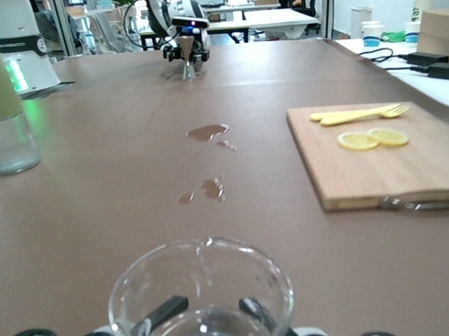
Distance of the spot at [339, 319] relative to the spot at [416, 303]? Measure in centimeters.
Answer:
6.4 cm.
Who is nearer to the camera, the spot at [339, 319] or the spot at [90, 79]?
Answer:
The spot at [339, 319].
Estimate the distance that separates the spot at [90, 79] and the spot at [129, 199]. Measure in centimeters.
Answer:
82.3 cm.
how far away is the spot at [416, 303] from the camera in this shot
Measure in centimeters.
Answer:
26.5 cm.
